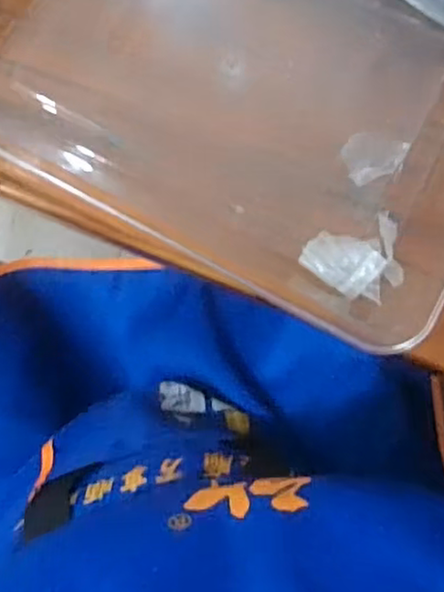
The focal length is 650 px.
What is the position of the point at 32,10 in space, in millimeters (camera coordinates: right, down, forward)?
(-119, -180, 385)

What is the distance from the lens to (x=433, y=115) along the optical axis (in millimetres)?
380

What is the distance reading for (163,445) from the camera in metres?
0.49

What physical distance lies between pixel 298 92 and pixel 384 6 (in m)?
0.08

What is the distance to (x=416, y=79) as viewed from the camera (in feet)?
1.25

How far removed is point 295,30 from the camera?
38.0 centimetres

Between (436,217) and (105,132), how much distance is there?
0.662 feet

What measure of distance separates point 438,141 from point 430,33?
6.9 centimetres

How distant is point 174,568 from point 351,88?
0.27 m

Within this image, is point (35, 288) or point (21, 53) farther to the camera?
point (35, 288)

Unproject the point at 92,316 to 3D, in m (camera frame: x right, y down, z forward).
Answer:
(-0.128, 0.015, 0.661)

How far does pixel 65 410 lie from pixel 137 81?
0.34 metres

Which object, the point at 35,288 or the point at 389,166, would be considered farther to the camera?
the point at 35,288

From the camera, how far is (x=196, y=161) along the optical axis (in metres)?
0.39

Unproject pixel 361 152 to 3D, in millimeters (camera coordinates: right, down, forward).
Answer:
(83, -87, 379)

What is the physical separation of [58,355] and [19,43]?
337 millimetres

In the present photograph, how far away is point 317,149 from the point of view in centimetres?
38.1

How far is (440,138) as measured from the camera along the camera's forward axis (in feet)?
1.24

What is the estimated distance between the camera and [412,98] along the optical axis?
15.02 inches

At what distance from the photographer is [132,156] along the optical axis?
1.271ft
